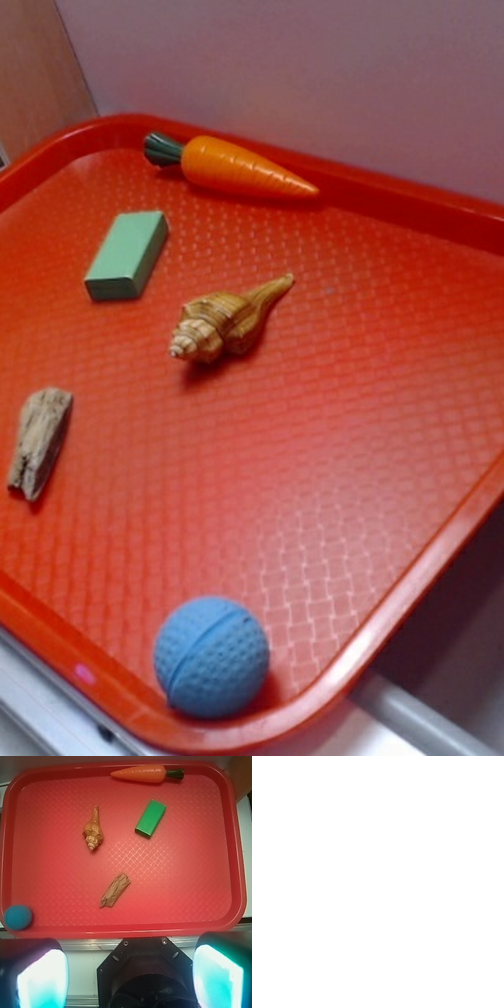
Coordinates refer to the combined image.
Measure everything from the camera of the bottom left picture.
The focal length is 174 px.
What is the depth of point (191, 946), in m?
0.278
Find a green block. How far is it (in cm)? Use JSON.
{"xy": [150, 819], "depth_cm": 28.8}
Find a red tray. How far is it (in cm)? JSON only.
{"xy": [230, 834], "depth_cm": 28.8}
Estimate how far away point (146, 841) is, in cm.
29.8
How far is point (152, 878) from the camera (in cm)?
29.2
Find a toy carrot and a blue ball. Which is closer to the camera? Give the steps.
Toy carrot: at (143, 774), depth ~ 29.7 cm
Blue ball: at (18, 916), depth ~ 26.9 cm
Depths: 26.9 < 29.7
Closer: blue ball
